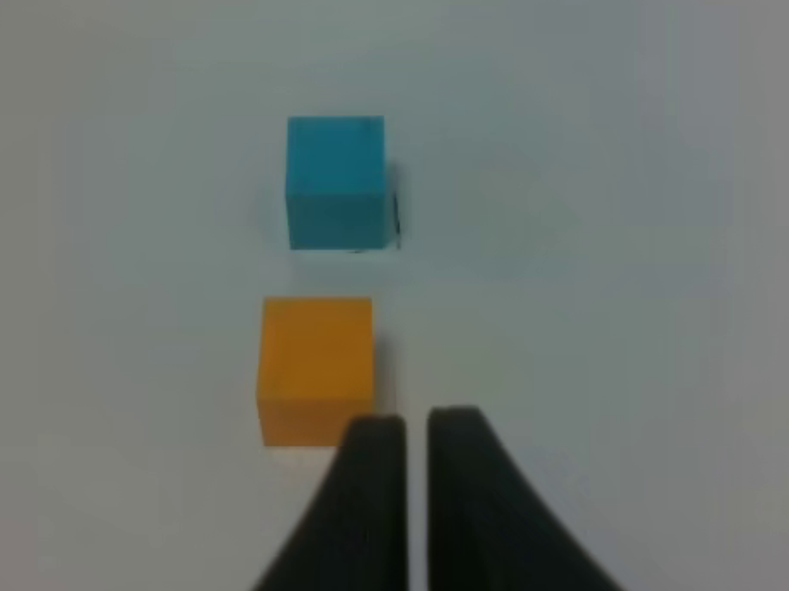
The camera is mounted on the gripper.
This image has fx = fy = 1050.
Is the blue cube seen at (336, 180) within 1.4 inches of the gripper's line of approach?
no
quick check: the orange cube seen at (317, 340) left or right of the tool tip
left
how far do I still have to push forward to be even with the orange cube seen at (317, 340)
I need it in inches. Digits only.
8.9
